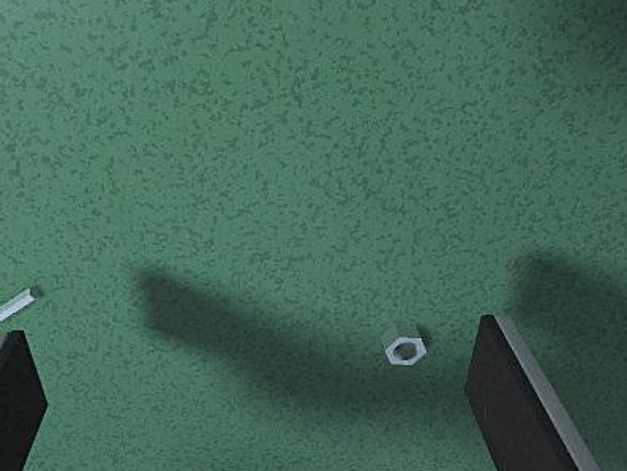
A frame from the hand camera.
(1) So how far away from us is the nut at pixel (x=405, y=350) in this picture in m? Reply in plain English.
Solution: The camera depth at the nut at pixel (x=405, y=350) is 0.148 metres.
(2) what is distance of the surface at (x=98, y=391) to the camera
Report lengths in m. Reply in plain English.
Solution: In this image, the depth of the surface at (x=98, y=391) is roughly 0.147 metres.
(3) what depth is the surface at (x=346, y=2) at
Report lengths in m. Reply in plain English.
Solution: In this image, the depth of the surface at (x=346, y=2) is roughly 0.096 metres.
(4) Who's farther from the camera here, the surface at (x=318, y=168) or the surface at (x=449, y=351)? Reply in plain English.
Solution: Checking the surface at (x=318, y=168) against the surface at (x=449, y=351), the farther from the camera turns out to be the surface at (x=449, y=351).
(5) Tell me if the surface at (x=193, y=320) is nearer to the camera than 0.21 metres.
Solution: yes
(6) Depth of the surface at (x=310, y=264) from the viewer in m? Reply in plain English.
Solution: Measured from the camera, the surface at (x=310, y=264) is 0.130 metres away.
